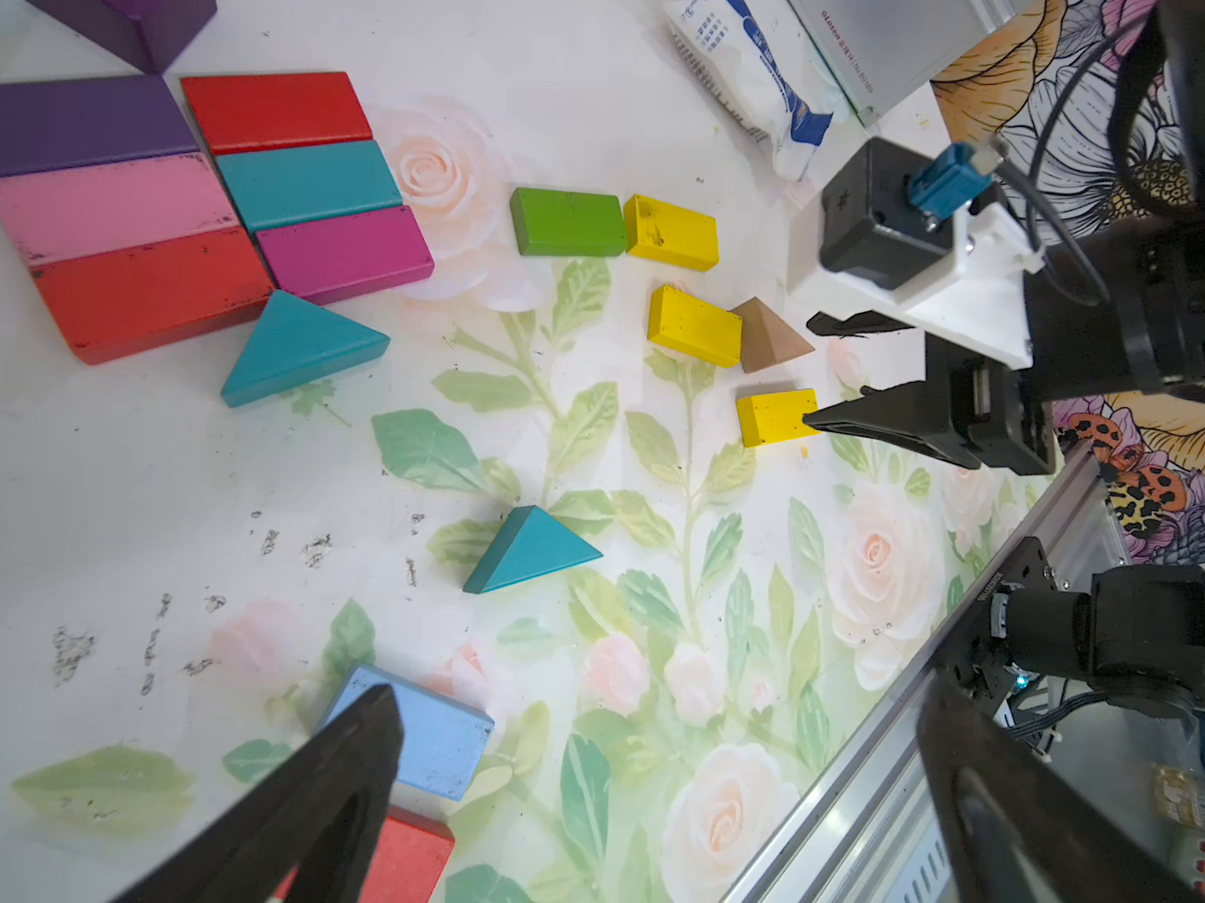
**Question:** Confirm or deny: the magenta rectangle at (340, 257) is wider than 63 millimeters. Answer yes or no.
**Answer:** no

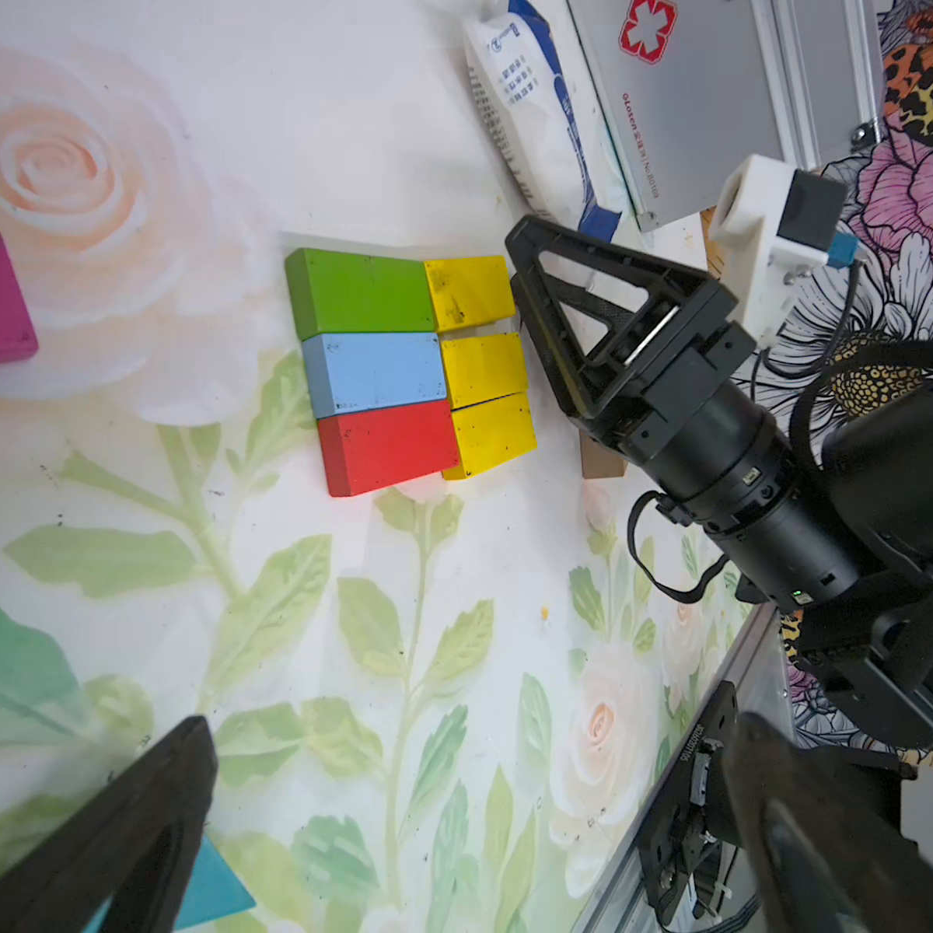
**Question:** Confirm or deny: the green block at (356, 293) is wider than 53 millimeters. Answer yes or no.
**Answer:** no

